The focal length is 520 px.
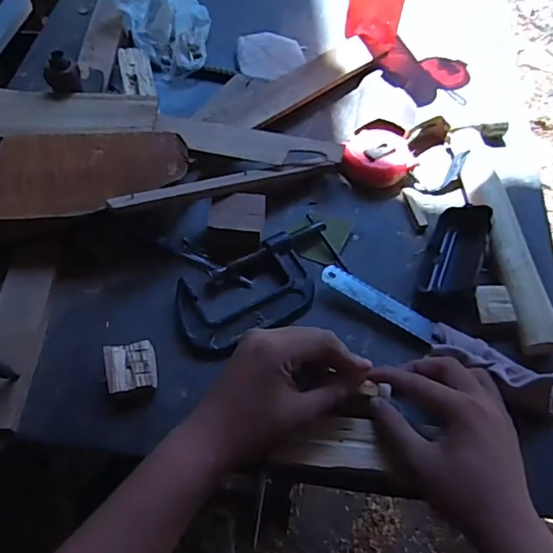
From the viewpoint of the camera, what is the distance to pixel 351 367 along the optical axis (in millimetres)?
387

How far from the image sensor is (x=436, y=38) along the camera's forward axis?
1923 millimetres

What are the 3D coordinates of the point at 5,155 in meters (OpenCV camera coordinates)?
(-0.268, -0.118, 0.492)

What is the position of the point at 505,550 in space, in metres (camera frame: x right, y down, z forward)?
(0.149, 0.181, 0.349)

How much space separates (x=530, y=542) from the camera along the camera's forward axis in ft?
1.160

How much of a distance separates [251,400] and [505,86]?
5.846ft

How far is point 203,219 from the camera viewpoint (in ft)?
1.711

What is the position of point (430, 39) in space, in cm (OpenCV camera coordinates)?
(54.3, -84.3, 191.3)

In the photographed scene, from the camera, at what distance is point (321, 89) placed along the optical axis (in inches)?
24.61

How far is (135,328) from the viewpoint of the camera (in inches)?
18.44

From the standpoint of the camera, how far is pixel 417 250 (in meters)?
0.529

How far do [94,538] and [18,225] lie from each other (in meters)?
0.309

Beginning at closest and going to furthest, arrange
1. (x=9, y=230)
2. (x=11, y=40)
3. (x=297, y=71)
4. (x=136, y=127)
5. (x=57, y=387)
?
(x=57, y=387) < (x=9, y=230) < (x=136, y=127) < (x=297, y=71) < (x=11, y=40)

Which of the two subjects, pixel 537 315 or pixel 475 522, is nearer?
pixel 475 522

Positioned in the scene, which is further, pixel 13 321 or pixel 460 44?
pixel 460 44

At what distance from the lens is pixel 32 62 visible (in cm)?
65.2

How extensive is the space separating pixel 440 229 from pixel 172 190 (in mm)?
269

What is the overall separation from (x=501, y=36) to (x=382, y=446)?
1981 mm

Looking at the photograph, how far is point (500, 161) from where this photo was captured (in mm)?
1605

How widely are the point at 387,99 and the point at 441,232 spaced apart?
19.6 centimetres

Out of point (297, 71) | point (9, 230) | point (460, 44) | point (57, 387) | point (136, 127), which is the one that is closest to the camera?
point (57, 387)

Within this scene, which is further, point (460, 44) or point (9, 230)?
point (460, 44)

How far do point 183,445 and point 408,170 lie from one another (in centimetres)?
37.2
